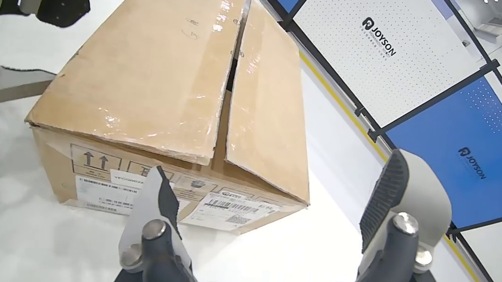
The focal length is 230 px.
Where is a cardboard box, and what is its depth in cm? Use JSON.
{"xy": [142, 96], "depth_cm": 18.7}
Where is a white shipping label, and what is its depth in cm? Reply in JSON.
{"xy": [222, 212], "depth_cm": 28.0}
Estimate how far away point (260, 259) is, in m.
0.357
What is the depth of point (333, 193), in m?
1.542
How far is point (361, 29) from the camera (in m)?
2.012
